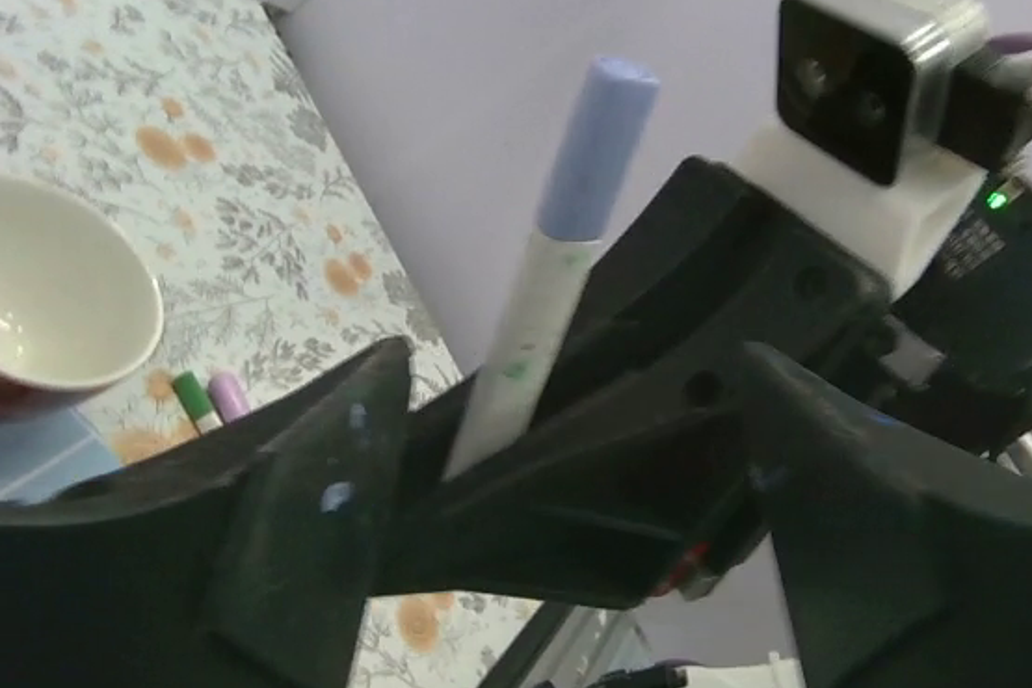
<question>Which side of the photo is the pink pen at (225, 391) not on, right or left?</question>
<answer>right</answer>
<question>Which would a lidar pulse from the camera bounce back from later: the pink pen at (225, 391) or the white pen at (618, 97)?</question>
<answer>the pink pen</answer>
<question>Suppose a toss meant for the white pen at (618, 97) hit the pink pen at (225, 391) instead. Did it go wide to the left or right of the target, as seen by the camera?</question>
<answer>left</answer>
<question>Trimming the image upward from its lower edge, which of the pink pen at (225, 391) or the white pen at (618, 97) is the last to be trimmed off?</question>
<answer>the white pen</answer>
<question>Using screen coordinates where y increases downward, is the dy needed to move a cursor from the pink pen at (225, 391) to the white pen at (618, 97) negative or positive?</question>
<answer>negative</answer>
